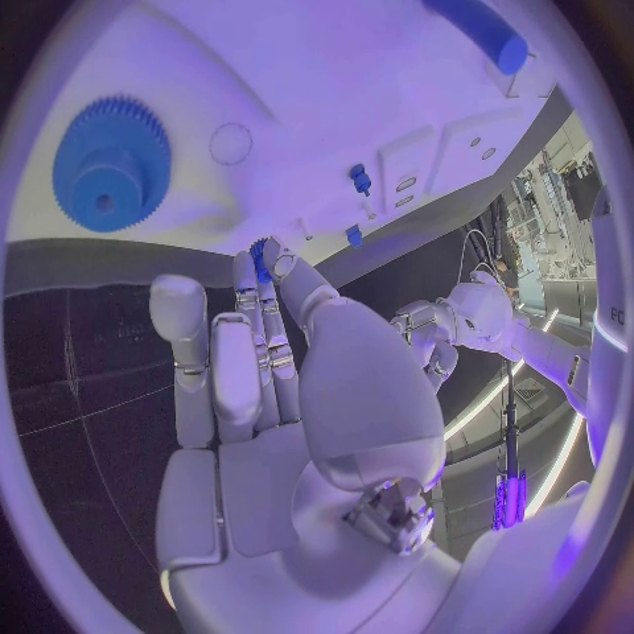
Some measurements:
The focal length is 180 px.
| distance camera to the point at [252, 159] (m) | 0.09 |
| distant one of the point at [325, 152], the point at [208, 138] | point at [325, 152] |
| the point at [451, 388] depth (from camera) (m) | 0.99 |
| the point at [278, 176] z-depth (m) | 0.11 |
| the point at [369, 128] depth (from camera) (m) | 0.09 |
